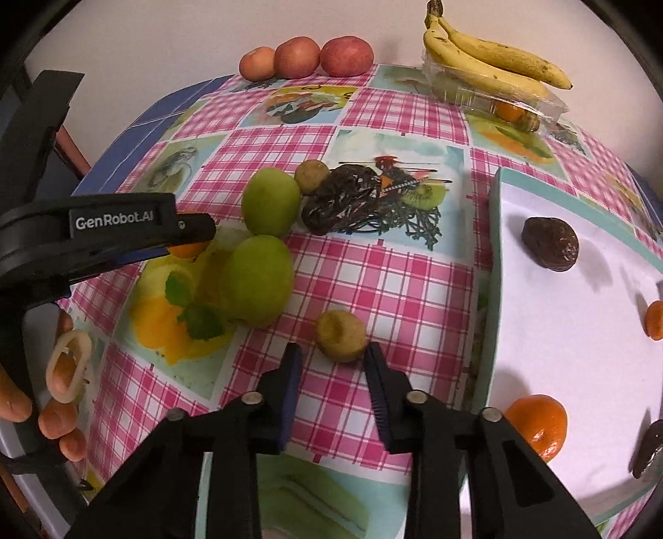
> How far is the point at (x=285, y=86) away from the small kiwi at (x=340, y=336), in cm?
34 cm.
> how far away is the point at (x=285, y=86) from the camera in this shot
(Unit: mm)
268 mm.
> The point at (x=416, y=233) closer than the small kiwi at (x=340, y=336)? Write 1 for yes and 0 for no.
0
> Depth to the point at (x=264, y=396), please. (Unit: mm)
76 mm.
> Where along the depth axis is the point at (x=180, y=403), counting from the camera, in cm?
12 cm.
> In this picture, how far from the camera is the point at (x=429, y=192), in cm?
16 cm.
